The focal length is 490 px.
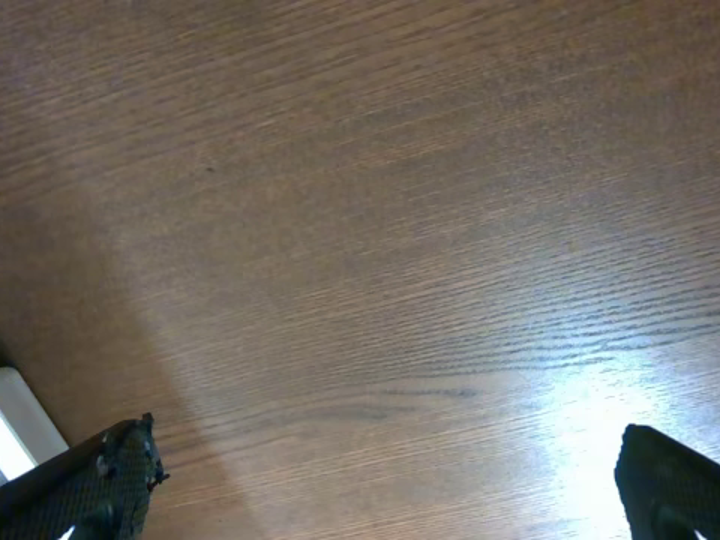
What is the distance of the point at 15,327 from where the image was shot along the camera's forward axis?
0.28m

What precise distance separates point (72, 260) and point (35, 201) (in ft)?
0.11

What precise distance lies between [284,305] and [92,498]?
184 millimetres

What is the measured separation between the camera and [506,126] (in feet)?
0.74

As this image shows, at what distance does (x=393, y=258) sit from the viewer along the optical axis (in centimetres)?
24.9

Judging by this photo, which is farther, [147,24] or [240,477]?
[240,477]

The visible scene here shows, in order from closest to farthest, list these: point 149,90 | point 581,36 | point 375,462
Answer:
point 581,36, point 149,90, point 375,462

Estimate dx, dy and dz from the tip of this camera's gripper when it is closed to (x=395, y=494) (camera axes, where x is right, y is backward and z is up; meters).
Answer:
(0.017, -0.198, -0.101)

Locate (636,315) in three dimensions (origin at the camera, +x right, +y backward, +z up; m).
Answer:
(0.146, -0.249, -0.024)

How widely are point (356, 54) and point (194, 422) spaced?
21.9cm

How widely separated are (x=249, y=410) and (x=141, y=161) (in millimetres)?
146

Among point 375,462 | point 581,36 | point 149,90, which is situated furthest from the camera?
point 375,462

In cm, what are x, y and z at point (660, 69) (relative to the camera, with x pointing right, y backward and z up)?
(13.7, -21.3, 9.1)

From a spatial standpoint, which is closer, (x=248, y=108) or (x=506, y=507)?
(x=248, y=108)

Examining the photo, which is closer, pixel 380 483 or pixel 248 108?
pixel 248 108

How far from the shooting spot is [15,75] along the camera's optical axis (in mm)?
235

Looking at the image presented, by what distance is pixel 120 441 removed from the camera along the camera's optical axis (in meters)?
0.09

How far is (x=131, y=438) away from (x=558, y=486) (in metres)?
0.27

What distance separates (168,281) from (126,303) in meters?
0.03

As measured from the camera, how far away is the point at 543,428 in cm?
27.3

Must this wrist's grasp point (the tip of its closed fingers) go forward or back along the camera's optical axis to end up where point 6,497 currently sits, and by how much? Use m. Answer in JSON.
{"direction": "back", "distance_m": 0.029}

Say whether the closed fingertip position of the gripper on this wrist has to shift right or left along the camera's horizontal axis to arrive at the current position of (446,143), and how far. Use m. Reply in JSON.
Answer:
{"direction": "right", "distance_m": 0.037}

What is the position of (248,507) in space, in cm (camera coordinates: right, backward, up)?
(-6.9, -30.3, -14.7)

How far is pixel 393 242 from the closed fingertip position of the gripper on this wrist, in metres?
0.16

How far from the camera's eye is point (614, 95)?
0.715 feet

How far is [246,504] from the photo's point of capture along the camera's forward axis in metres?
0.30

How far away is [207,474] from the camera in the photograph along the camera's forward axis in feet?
0.98
